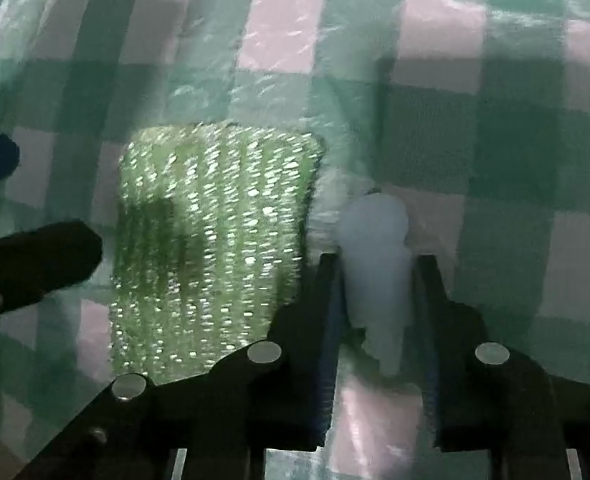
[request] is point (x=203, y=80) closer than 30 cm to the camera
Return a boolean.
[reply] true
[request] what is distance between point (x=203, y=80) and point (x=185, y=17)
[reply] 3.1 cm
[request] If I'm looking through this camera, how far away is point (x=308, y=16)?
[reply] 14.6 cm
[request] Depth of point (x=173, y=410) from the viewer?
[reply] 7.6 cm
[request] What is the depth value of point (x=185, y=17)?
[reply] 16.1 cm
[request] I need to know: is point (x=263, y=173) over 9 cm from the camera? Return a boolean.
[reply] true
